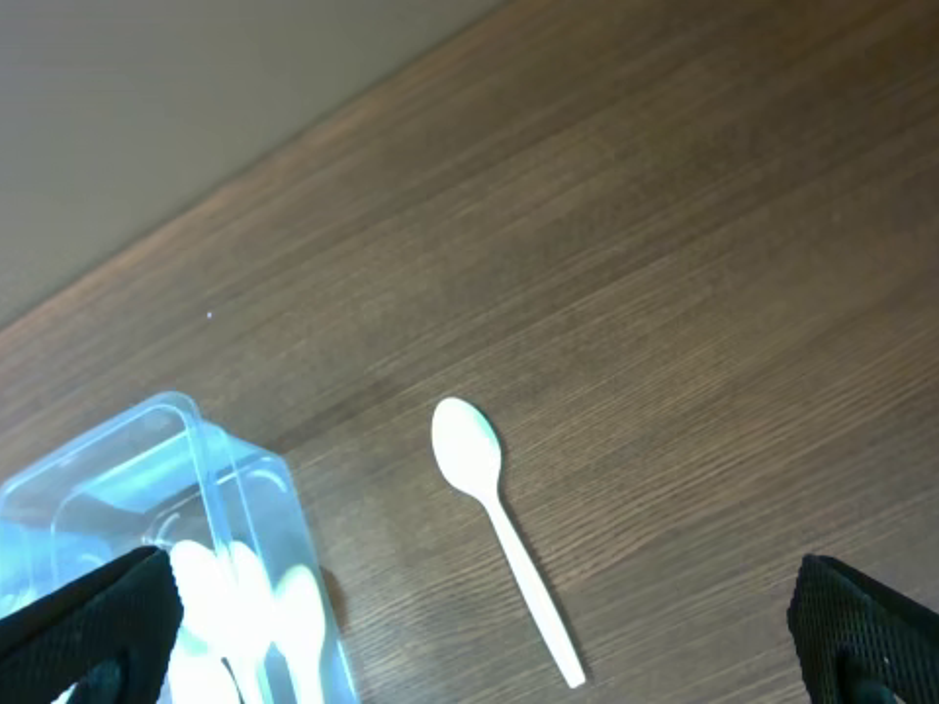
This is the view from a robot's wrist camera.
* **fingertip distance (the white spoon located at [464, 440]):** 27.7 cm
